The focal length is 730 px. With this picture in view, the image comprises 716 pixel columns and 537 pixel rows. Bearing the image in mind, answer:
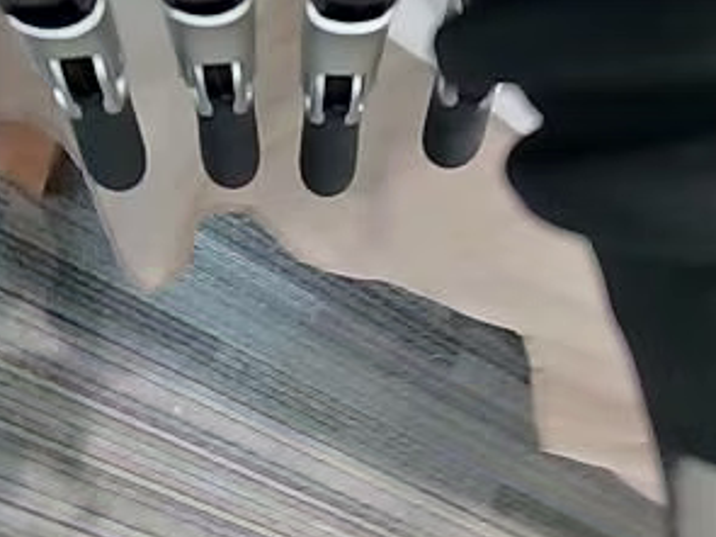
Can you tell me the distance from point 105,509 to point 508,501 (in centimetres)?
39.4

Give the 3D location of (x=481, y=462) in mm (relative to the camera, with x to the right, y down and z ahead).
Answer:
(118, 190, 728)

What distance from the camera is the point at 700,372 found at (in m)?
0.07

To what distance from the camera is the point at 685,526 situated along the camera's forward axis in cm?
7.6

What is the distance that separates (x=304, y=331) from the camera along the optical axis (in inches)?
25.44

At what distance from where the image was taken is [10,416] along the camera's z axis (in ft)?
1.76

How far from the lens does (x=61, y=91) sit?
0.14m

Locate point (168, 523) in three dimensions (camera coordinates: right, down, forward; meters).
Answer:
(-0.159, 0.213, 0.593)

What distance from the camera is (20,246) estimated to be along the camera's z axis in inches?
21.19

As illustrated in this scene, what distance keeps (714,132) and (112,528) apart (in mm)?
603

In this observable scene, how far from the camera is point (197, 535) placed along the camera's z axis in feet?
1.98

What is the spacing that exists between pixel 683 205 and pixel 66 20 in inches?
3.95

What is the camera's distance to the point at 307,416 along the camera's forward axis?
652 millimetres

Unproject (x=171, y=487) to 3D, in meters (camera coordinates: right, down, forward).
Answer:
(-0.157, 0.183, 0.595)

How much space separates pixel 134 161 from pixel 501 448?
0.64 meters

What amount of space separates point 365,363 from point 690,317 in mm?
613

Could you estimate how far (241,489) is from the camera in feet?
2.05
